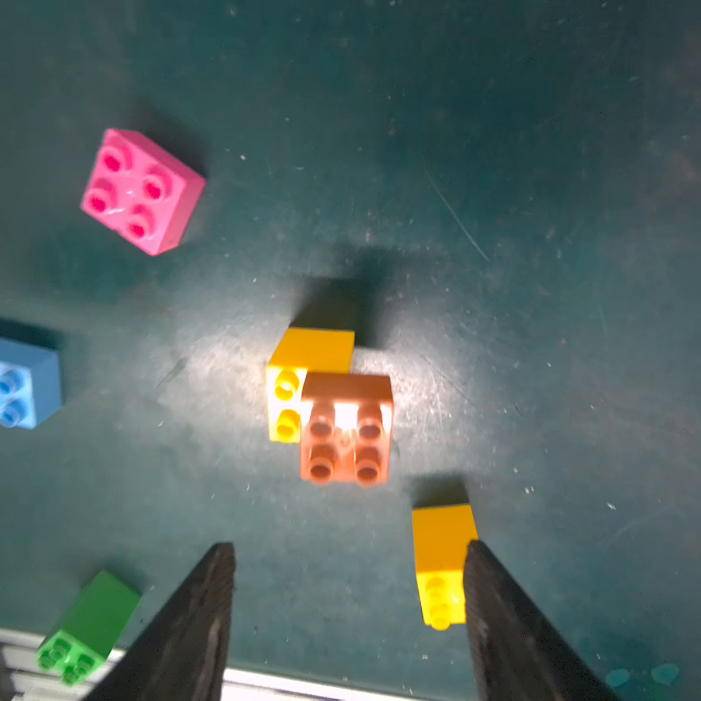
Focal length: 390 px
If the image is cropped to the columns between its left edge and the green brick at x=73, y=653's center, is the yellow lego brick at x=443, y=527's center inside the crop?
no
Shove the yellow lego brick at x=443, y=527 toward the pink brick at x=143, y=188: does it go left or right in this picture?
left
Turning the picture 90 degrees clockwise into portrait, which half would hold the green brick at x=73, y=653, the top or bottom?
top
Would the green brick at x=73, y=653 need a longer hook than the pink brick at x=143, y=188 to pull it in to the camera?
yes
Which sits closer to the frame's left border: the orange brick at x=346, y=402 or the pink brick at x=143, y=188?
the pink brick
